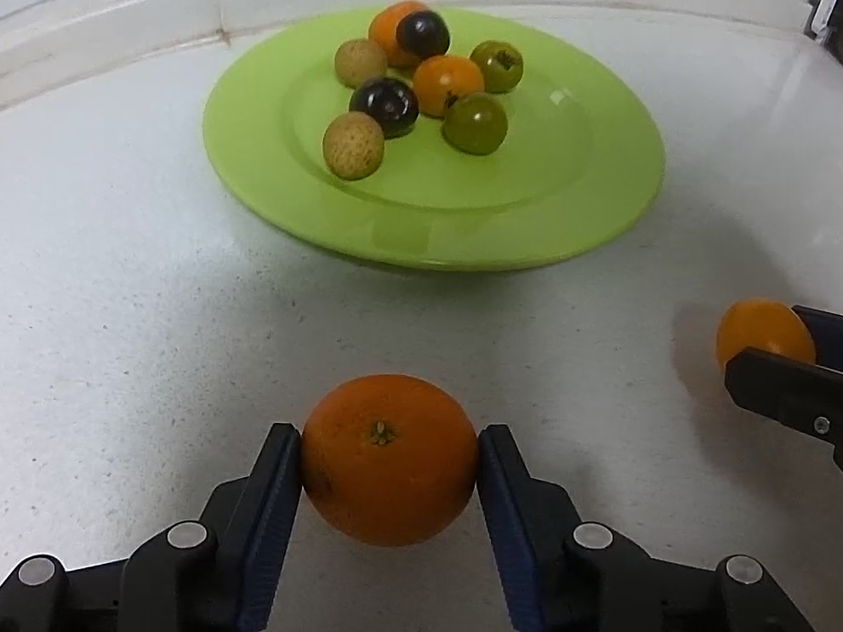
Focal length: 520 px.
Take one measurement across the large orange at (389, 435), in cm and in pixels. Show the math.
Physical span ≈ 3.7 cm
Edge pixels: (389, 374), (389, 545)
Apparent span = 545 - 374 = 171 px
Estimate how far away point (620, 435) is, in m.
0.154
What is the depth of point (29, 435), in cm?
14.6
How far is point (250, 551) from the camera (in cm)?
7.4
